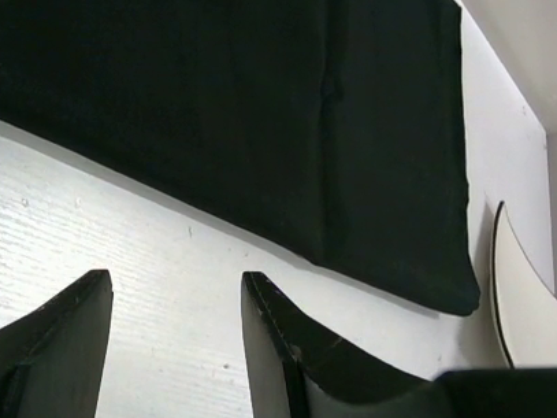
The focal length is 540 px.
Query: Would you say the claw sits to the right of the black cloth placemat located at (245, 48)? Return a boolean.
Result: false
Query: Advancing 0.29 meters: do the gripper fingertips pass the black cloth placemat located at (245, 48)? Return a boolean.
Result: true
